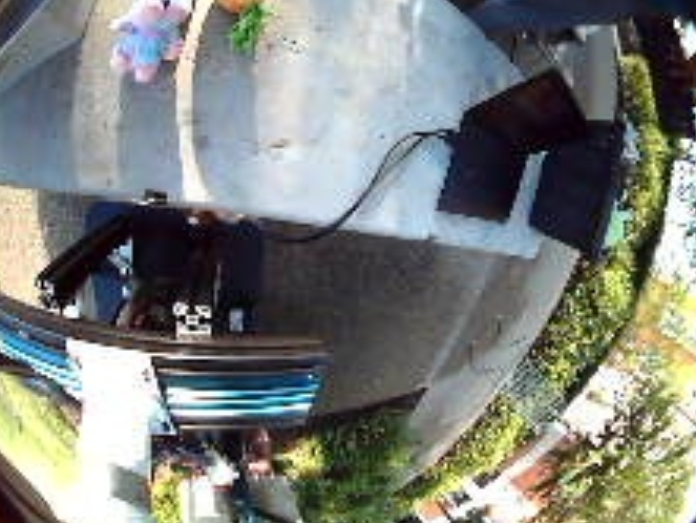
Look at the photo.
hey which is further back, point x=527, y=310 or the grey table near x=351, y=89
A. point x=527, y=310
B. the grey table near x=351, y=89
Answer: A
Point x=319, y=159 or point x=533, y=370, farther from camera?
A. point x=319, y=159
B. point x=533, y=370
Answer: B
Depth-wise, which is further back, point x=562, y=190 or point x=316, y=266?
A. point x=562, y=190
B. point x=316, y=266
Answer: B
